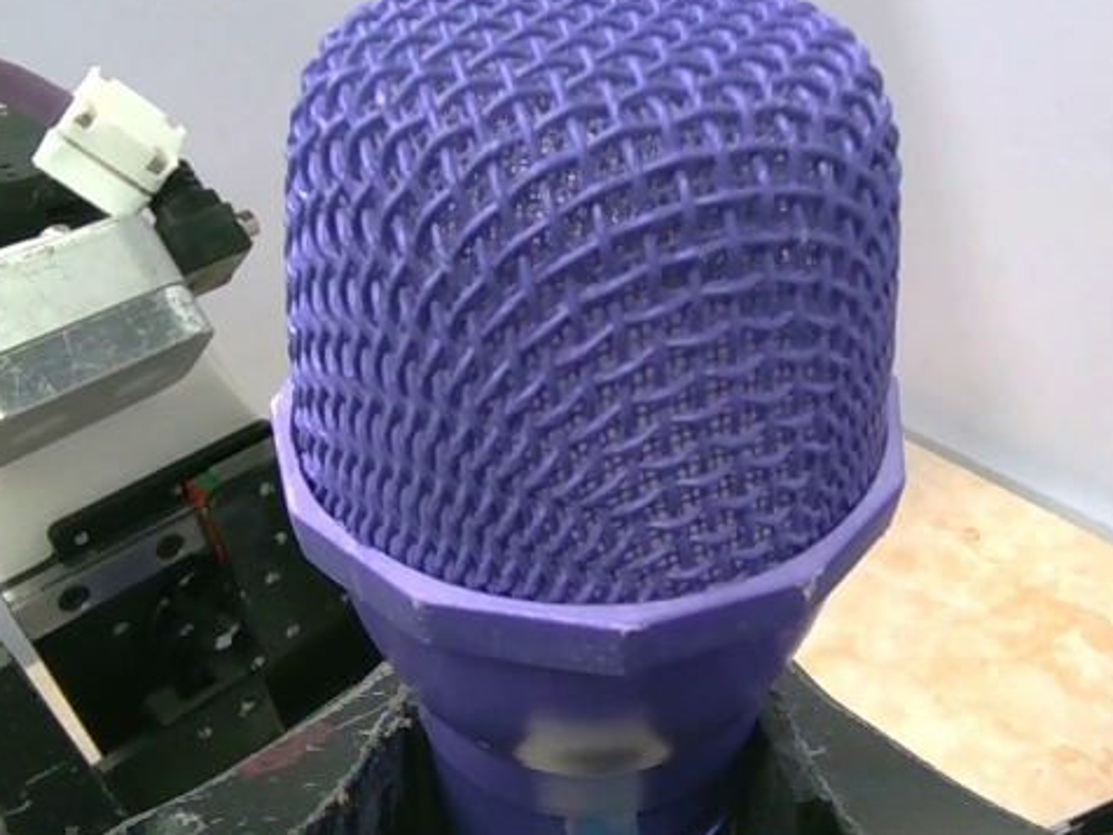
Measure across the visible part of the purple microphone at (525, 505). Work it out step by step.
Physical size ≈ 4.9 cm
Edge pixels: (291, 505), (894, 505)
Apparent size = 894 - 291 = 603 px
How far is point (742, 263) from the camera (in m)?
0.066
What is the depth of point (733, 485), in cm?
7.2
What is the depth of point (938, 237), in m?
0.772
